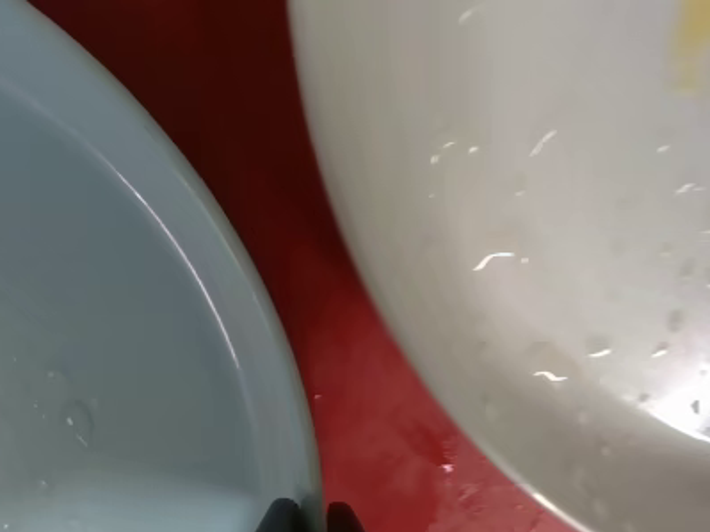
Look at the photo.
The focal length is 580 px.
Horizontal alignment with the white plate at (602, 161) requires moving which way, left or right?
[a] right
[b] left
a
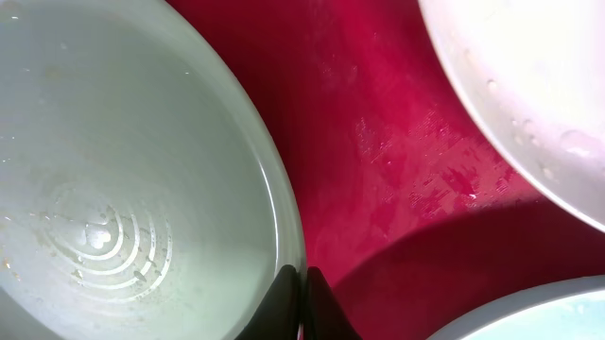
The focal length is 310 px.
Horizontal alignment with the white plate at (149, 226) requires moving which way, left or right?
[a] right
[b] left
b
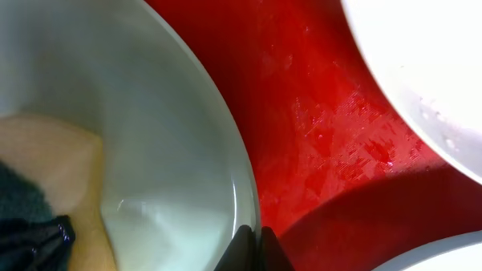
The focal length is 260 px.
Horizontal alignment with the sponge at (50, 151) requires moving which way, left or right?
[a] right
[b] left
b
